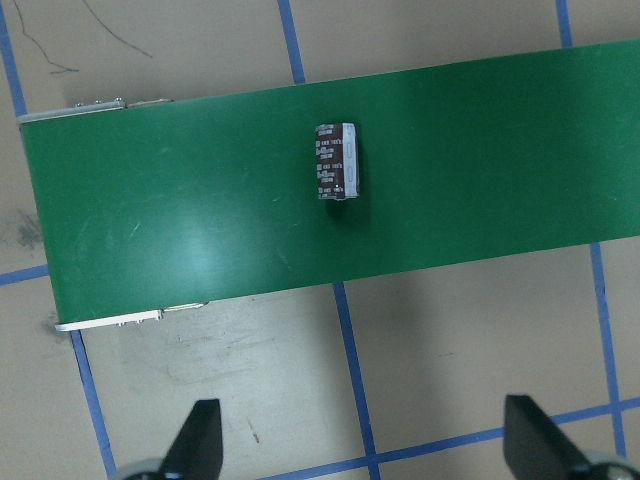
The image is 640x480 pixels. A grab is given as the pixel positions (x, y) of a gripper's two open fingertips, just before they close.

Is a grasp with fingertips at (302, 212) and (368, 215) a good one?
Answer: No

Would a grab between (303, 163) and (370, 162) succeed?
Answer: Yes

